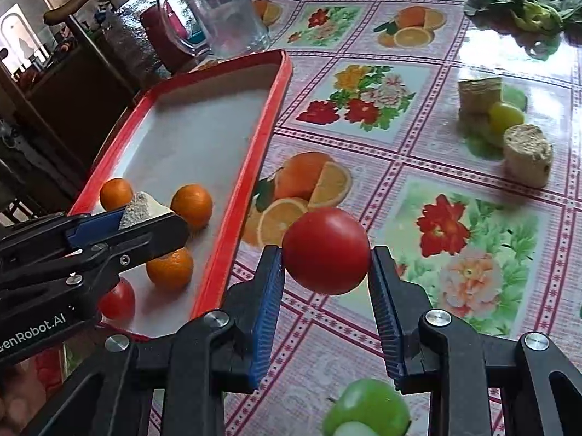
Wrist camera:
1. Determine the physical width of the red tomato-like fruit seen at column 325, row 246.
3.2 centimetres
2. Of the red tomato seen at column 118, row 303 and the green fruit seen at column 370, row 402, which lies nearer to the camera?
the green fruit
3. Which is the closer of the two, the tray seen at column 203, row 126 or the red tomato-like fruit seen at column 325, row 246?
the red tomato-like fruit
